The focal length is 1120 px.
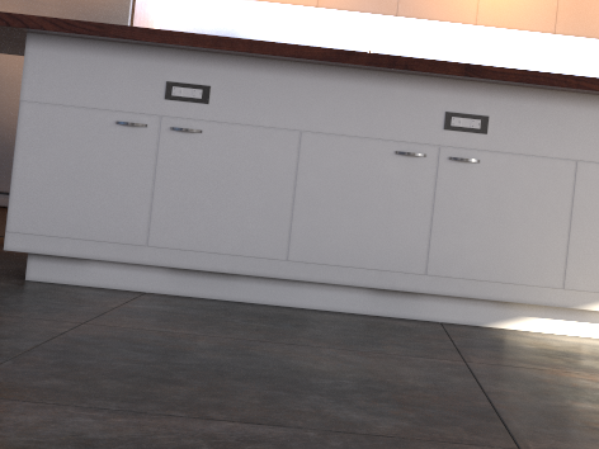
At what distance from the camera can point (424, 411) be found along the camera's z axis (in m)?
2.43

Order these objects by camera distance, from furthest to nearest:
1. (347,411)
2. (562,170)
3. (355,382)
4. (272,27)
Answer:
(272,27), (562,170), (355,382), (347,411)

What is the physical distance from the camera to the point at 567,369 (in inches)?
129

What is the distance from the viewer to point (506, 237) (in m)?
4.14

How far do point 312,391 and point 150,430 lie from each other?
599 millimetres

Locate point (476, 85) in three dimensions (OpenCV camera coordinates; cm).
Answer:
(66, -52, 412)

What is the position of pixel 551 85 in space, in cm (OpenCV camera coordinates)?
(91, -50, 399)

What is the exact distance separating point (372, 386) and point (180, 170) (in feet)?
5.65

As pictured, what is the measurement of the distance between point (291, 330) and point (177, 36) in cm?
119

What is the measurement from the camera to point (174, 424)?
2100 millimetres

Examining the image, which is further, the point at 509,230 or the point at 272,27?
the point at 272,27

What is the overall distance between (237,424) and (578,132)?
2389 mm

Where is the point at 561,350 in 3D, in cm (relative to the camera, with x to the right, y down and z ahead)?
(87, 42, 370)

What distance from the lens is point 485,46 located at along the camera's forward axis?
22.9ft

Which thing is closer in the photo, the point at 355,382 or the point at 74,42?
the point at 355,382

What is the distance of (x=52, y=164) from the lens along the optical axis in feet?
13.8

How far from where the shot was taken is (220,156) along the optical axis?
165 inches

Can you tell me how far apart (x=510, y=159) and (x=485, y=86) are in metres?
0.29

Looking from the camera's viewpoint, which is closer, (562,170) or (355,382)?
(355,382)

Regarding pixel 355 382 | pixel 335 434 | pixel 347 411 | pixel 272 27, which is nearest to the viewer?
pixel 335 434

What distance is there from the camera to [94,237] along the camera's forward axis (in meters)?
4.22

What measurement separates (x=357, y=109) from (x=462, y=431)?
2.08m

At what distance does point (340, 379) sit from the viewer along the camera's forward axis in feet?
8.98
